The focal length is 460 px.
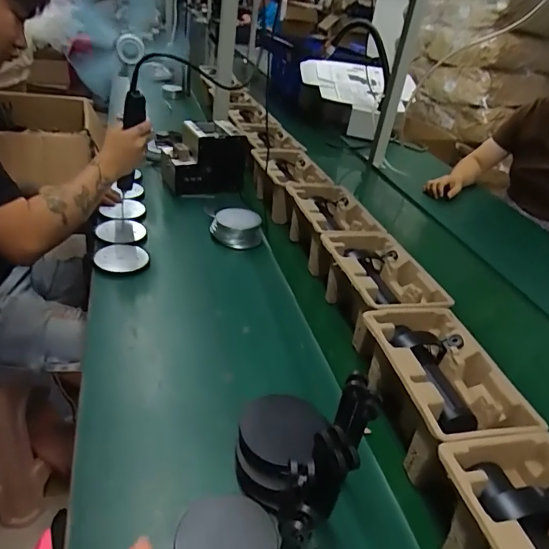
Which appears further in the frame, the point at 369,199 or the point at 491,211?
the point at 369,199

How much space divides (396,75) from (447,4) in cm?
111.0

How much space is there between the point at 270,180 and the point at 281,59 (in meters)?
1.63

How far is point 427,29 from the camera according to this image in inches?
94.17

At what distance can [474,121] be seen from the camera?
215.8 centimetres

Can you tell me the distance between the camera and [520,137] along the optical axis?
140.0 centimetres

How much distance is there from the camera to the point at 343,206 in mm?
977

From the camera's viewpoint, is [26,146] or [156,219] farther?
[26,146]

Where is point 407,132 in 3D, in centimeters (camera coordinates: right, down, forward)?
(66.7, -71.5, 230.9)

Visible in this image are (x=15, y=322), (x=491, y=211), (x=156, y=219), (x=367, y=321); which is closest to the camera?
(x=367, y=321)

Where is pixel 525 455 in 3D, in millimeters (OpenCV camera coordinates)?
(275, 199, 505)

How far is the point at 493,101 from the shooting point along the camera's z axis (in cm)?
211.2

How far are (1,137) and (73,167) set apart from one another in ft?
0.57

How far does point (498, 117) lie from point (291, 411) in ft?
6.71

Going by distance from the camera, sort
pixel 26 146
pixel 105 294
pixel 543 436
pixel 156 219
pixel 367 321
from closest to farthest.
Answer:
pixel 543 436
pixel 367 321
pixel 105 294
pixel 156 219
pixel 26 146

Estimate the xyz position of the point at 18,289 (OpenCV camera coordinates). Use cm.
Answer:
(-51.9, 3.1, 93.0)

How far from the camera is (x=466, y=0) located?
2.14m

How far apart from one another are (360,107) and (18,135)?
1158mm

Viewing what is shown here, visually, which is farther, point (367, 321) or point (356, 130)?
point (356, 130)

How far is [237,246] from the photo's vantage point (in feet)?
3.10

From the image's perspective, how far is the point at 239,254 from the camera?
37.16 inches

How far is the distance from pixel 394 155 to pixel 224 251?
85.9cm

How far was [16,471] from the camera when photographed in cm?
107.9
